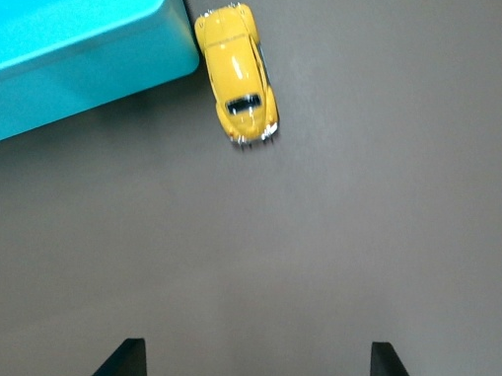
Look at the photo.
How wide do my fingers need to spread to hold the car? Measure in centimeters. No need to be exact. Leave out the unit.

4

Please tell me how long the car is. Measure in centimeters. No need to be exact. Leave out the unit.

11

